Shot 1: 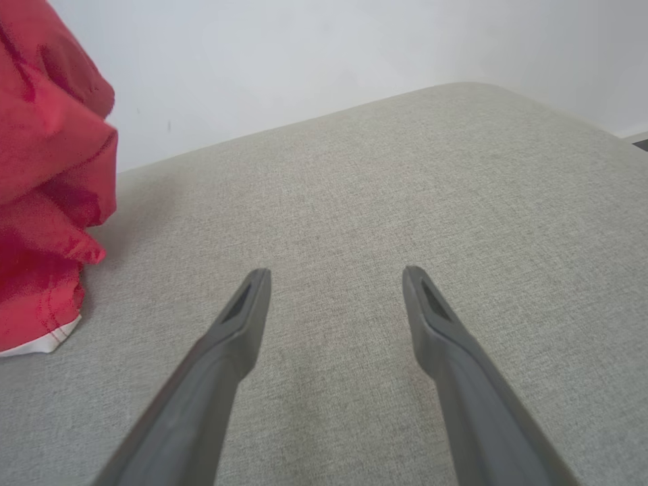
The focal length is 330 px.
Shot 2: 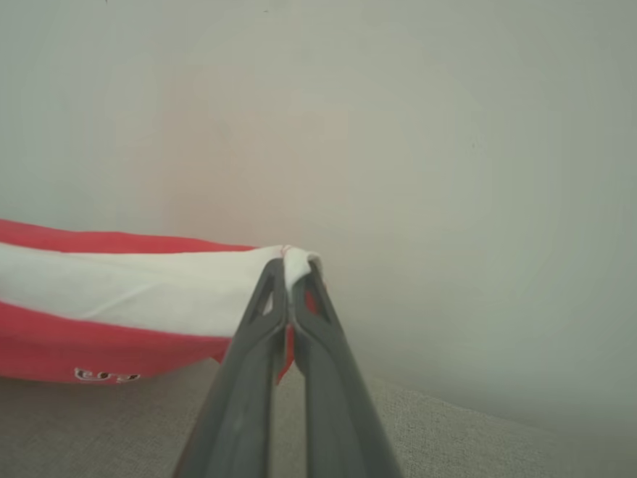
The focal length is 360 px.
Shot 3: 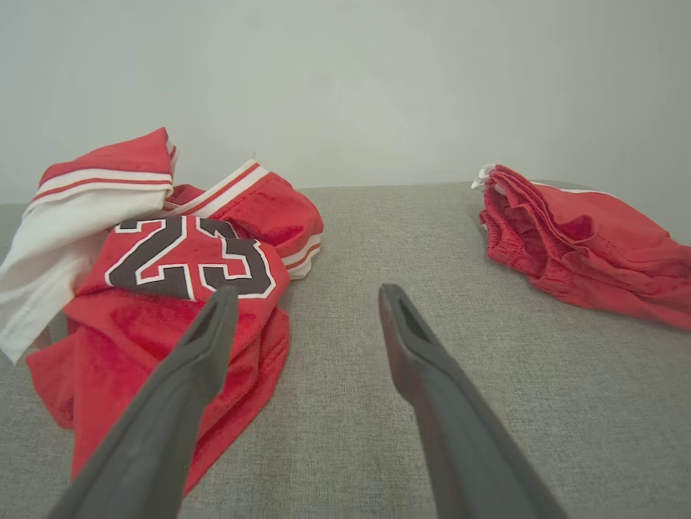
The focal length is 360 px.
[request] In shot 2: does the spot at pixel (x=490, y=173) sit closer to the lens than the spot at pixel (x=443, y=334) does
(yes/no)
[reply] Yes
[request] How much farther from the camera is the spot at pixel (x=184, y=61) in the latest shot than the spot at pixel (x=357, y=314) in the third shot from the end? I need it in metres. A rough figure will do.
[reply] 0.34 m
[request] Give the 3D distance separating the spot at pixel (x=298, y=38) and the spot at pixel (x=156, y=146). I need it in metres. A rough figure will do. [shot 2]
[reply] 0.19 m
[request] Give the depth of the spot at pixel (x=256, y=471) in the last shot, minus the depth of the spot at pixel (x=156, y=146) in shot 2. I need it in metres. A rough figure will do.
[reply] -0.23 m
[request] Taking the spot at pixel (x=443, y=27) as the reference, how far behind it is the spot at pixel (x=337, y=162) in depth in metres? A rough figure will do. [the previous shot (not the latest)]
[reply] 0.06 m
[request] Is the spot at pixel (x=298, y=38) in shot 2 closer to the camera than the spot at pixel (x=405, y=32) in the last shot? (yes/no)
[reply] Yes
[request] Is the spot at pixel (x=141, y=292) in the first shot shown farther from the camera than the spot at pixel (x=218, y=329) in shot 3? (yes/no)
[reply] Yes
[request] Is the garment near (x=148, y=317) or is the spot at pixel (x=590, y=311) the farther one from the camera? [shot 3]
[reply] The spot at pixel (x=590, y=311)
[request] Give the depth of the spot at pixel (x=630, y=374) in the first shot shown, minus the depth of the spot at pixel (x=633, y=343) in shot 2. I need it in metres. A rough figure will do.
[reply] -0.20 m
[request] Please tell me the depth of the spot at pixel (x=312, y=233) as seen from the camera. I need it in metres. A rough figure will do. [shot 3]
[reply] 0.27 m
